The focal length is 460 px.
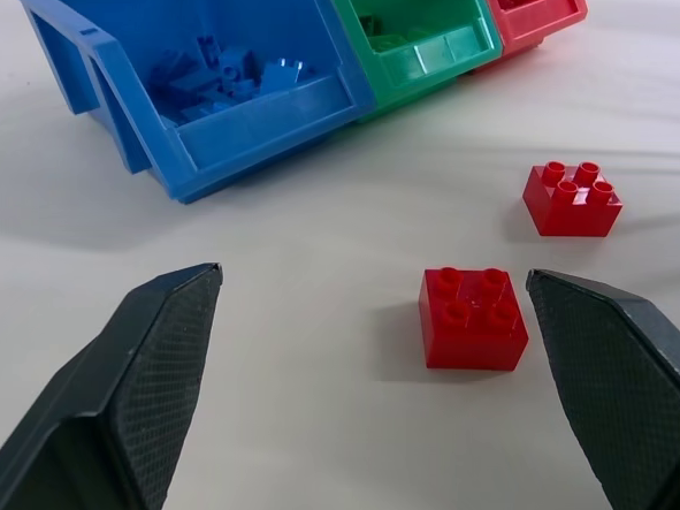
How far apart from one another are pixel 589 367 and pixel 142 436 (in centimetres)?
7.3

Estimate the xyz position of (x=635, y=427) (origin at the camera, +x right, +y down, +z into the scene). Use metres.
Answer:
(0.044, 0.026, 0.066)

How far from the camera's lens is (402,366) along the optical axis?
0.529 feet

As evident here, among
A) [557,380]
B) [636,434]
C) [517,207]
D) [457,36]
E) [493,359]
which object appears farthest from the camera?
[457,36]

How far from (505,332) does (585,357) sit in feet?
0.239

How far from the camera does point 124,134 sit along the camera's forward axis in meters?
0.226

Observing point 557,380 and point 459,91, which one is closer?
point 557,380

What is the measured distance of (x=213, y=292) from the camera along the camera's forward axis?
97 millimetres

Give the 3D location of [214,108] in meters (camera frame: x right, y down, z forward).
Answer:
(-0.073, -0.085, 0.264)

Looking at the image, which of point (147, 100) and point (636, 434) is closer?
point (636, 434)

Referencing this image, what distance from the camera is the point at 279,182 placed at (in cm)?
24.6

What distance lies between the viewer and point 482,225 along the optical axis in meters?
0.218

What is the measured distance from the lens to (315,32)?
0.249 meters

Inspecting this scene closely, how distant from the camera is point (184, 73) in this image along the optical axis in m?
0.299

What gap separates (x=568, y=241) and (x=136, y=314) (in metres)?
0.199

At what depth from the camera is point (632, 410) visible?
6.7 cm

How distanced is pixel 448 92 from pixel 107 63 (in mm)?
220

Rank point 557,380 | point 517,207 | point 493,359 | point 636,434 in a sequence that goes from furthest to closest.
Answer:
1. point 517,207
2. point 493,359
3. point 557,380
4. point 636,434

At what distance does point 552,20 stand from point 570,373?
0.347 meters

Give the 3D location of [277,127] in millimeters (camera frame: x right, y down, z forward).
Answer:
(-31, -63, 224)

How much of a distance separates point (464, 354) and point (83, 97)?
265 mm

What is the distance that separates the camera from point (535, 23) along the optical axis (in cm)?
33.1

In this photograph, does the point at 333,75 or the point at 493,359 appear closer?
the point at 493,359
